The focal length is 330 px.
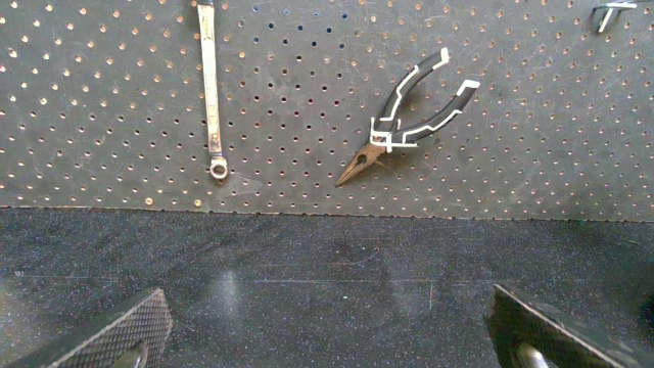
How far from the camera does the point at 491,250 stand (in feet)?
1.154

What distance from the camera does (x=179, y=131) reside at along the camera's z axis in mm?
326

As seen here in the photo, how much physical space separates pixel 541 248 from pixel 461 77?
0.209 metres

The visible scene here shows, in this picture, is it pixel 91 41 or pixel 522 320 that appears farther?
pixel 91 41

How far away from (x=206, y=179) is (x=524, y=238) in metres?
0.360

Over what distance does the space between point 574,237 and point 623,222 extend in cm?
9.9

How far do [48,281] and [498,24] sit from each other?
1.480 ft

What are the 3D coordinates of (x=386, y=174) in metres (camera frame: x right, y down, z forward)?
(0.074, -0.012, 0.365)

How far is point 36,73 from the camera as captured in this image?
292 millimetres

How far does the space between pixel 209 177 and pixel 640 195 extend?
513 millimetres

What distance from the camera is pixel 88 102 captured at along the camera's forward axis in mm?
307

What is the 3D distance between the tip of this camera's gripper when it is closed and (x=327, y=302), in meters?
0.193

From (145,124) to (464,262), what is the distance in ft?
1.130

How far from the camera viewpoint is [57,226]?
0.330 m

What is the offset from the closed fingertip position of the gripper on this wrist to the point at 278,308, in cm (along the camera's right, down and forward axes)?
(-3.4, 6.5, 17.3)

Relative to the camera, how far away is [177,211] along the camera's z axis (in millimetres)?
366

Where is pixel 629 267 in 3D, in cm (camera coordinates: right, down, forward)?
(32.7, 8.7, 34.7)

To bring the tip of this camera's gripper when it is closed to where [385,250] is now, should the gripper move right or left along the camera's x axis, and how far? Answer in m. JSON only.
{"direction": "right", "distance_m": 0.067}

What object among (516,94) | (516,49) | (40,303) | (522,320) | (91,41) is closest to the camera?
(522,320)

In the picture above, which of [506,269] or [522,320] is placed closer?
[522,320]

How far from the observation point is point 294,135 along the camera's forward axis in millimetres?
337

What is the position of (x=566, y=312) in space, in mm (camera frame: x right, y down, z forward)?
(217, 112, 289)

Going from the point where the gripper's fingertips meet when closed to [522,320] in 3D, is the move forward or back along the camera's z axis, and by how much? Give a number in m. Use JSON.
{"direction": "back", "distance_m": 0.020}

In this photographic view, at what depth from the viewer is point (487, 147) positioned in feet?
1.177

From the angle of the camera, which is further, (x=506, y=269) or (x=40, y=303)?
(x=506, y=269)

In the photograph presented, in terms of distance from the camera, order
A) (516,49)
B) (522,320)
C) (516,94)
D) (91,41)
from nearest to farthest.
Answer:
1. (522,320)
2. (91,41)
3. (516,49)
4. (516,94)

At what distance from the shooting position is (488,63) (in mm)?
318
